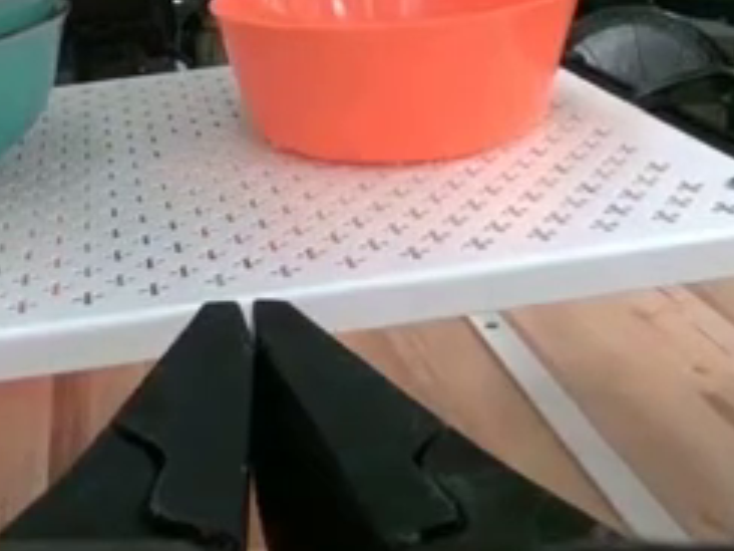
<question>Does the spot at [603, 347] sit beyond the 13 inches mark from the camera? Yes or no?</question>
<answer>Yes.</answer>
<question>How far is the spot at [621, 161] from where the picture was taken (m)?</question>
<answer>That's 0.311 metres.</answer>
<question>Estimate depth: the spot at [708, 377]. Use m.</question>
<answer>Close to 0.464 metres.</answer>
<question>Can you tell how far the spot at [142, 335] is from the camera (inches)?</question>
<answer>It's about 9.0 inches away.</answer>
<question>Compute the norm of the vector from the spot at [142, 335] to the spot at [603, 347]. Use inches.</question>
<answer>Around 12.0 inches.</answer>
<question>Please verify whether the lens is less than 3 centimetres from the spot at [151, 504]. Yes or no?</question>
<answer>No.</answer>
